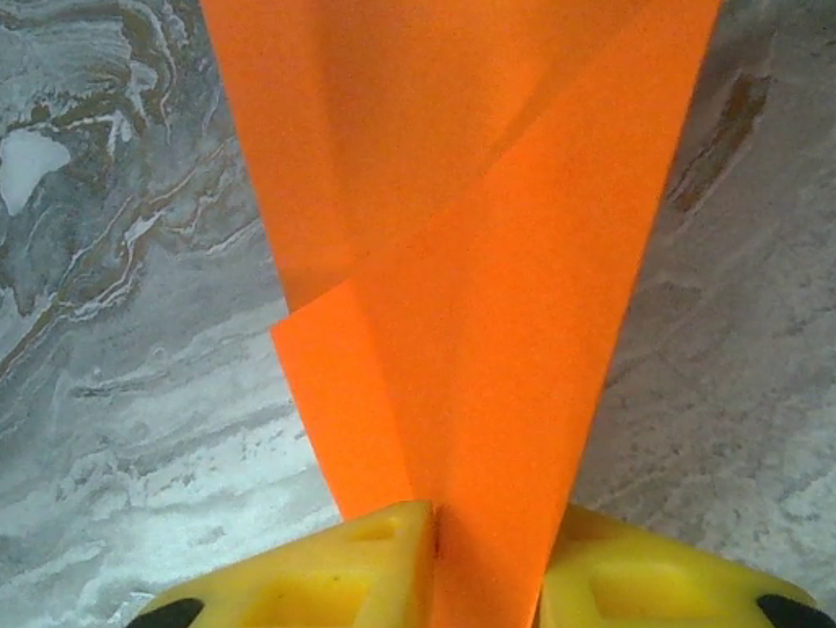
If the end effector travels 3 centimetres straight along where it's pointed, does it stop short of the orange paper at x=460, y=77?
yes
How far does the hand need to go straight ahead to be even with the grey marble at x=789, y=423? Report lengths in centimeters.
The grey marble at x=789, y=423: 1.1 centimetres.
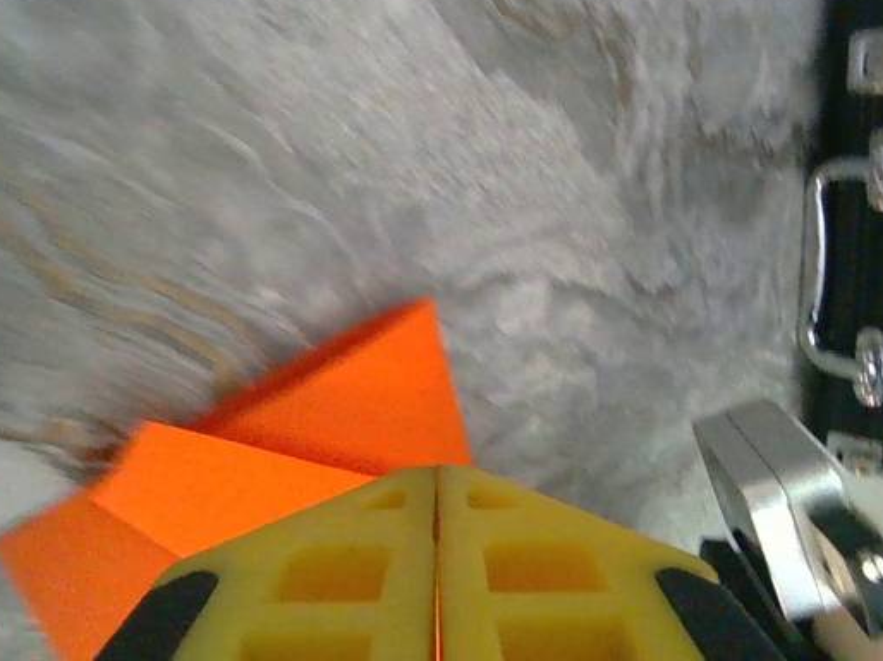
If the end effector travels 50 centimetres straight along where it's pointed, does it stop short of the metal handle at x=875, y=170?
no
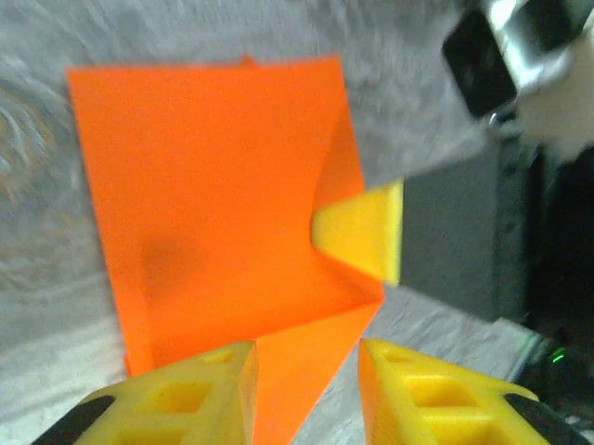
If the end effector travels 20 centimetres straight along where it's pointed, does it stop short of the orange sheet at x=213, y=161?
no
